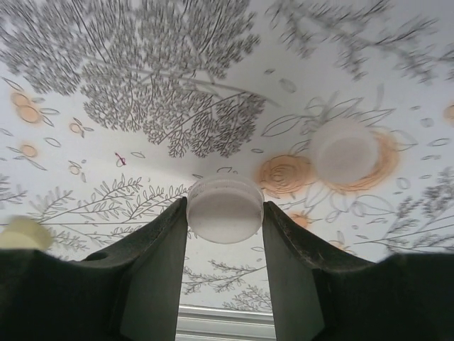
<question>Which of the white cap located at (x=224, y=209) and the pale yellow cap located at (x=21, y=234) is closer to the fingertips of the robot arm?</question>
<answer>the white cap</answer>
